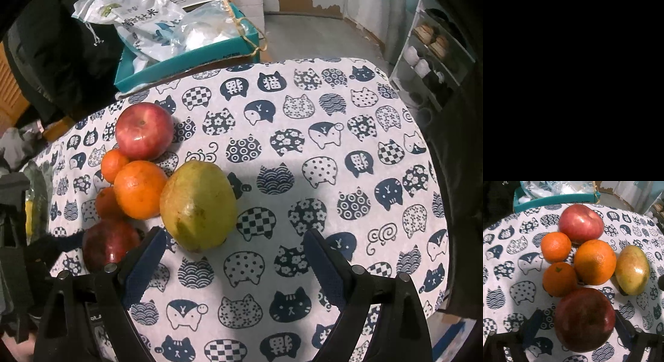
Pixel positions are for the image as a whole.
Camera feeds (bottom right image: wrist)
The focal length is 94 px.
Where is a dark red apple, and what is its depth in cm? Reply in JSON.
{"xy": [585, 318], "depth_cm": 7.6}
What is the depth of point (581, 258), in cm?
10.8
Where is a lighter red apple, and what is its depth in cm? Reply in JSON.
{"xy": [581, 224], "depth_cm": 10.6}
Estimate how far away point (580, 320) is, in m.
0.075
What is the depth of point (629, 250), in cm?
11.8
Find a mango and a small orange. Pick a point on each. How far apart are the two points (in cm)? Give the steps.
Mango: pixel (632, 269), depth ≈ 11.2 cm
Small orange: pixel (559, 279), depth ≈ 10.4 cm
Gap in the image plane ≈ 9.7 cm
Depth gap = 11.2 - 10.4 = 0.8 cm
Straight-line distance = sqrt(gap in the image plane^2 + depth gap^2) = sqrt(9.7^2 + 0.8^2) = 9.7 cm
